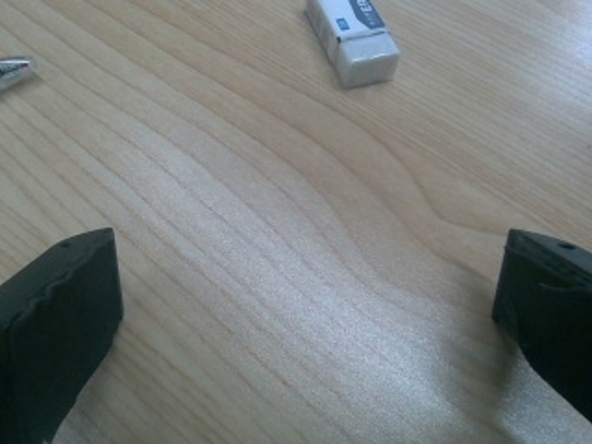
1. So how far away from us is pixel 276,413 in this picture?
3.5 in, roughly.
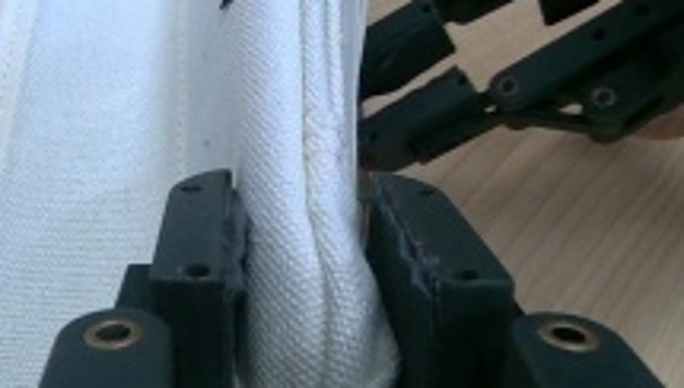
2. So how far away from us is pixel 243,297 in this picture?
3.7 in, roughly.
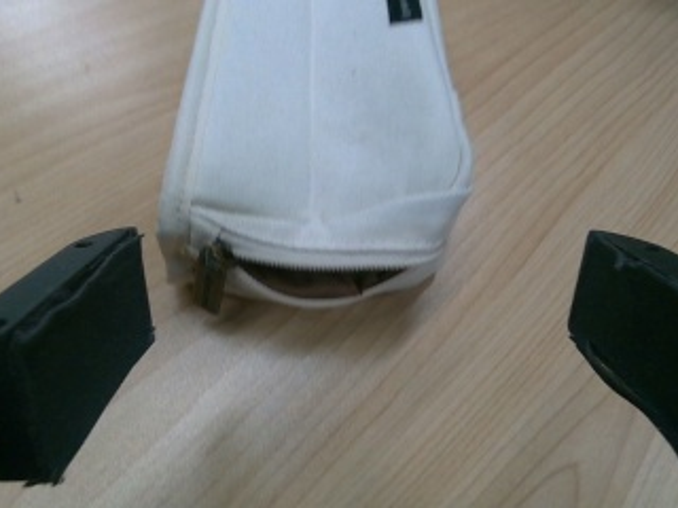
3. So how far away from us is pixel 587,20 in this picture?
11.1 in, roughly.
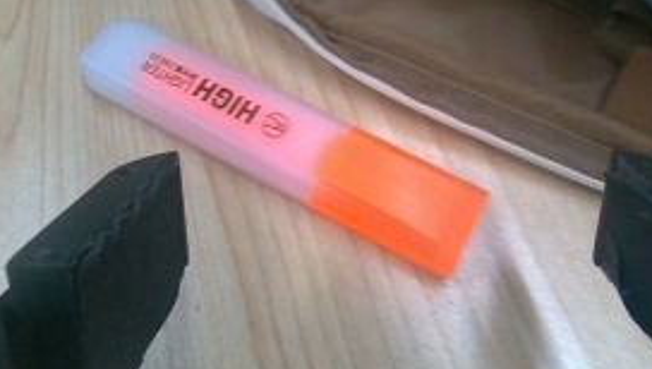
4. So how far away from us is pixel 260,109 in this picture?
5.5 in, roughly.
